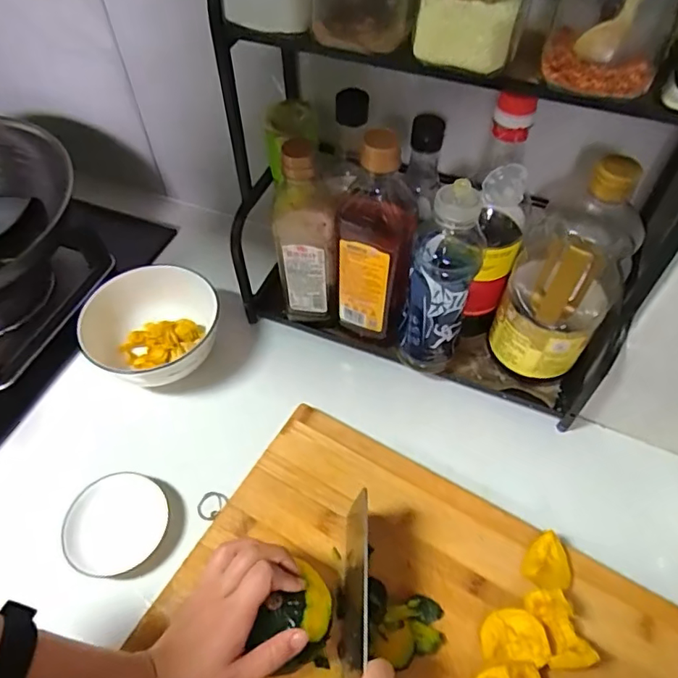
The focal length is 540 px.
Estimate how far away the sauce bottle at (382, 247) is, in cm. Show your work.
Opposite edges: (393, 130), (357, 334)
Physical span ≈ 21.3 cm
Apparent span = sqrt((393 - 357)^2 + (334 - 130)^2) = 207 px
Distance from the camera = focal length * physical span / apparent span = 540 * 21.3 / 207 = 55.6 cm
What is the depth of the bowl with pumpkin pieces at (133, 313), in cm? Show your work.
Opposite edges: (77, 325), (217, 325)
Physical span ≈ 16.2 cm
Apparent span = 217 - 77 = 140 px
Distance from the camera = focal length * physical span / apparent span = 540 * 16.2 / 140 = 62.5 cm
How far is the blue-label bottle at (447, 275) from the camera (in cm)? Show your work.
Opposite edges: (470, 183), (411, 366)
Physical span ≈ 19.2 cm
Apparent span = sqrt((470 - 411)^2 + (366 - 183)^2) = 192 px
Distance from the camera = focal length * physical span / apparent span = 540 * 19.2 / 192 = 54.0 cm
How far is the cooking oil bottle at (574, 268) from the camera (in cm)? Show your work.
Opposite edges: (615, 155), (531, 380)
Physical span ≈ 22.8 cm
Apparent span = sqrt((615 - 531)^2 + (380 - 155)^2) = 240 px
Distance from the camera = focal length * physical span / apparent span = 540 * 22.8 / 240 = 51.3 cm
